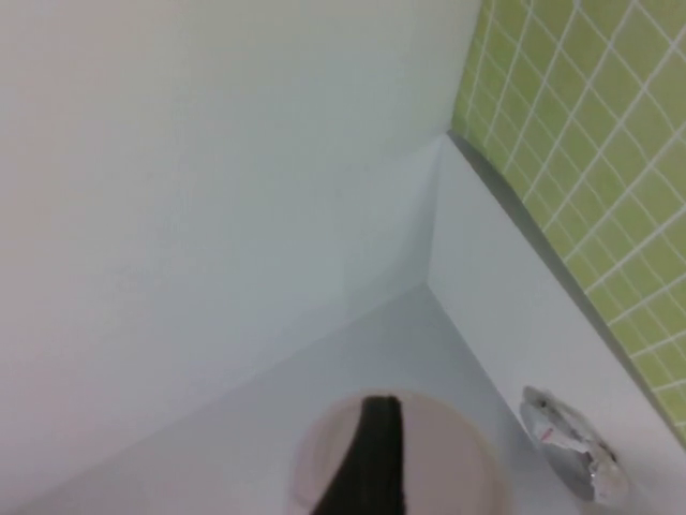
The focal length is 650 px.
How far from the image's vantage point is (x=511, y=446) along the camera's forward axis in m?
1.10

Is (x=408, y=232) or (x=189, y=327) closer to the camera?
(x=189, y=327)

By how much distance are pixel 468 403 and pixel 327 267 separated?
401 mm

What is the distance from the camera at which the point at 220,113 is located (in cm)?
53.2

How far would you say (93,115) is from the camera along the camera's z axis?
461mm

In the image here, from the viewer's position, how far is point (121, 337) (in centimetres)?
74.3

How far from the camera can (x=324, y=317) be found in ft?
3.46

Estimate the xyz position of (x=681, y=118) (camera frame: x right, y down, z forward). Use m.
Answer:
(0.246, -0.105, 0.465)

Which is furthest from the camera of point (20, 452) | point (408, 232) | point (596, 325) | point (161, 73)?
point (408, 232)

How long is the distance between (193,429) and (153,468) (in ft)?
0.27

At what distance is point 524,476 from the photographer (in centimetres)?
107.7

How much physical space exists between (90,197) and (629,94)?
43.1 cm

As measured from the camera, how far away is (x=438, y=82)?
0.69m

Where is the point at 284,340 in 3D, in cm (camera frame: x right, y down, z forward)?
(-8.1, 12.0, 103.7)

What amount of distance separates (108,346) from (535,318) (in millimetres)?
524

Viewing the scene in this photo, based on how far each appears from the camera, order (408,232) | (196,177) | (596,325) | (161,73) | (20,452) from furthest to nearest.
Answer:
(408,232), (20,452), (596,325), (196,177), (161,73)

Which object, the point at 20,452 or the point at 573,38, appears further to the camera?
the point at 20,452

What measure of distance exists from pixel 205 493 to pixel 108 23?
2.573 ft

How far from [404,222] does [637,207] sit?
1.348 feet

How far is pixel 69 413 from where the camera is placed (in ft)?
2.69

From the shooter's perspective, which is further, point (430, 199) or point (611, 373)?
point (430, 199)

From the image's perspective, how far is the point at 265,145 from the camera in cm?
60.2

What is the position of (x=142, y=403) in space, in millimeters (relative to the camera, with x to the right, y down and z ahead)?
(-273, 195, 922)
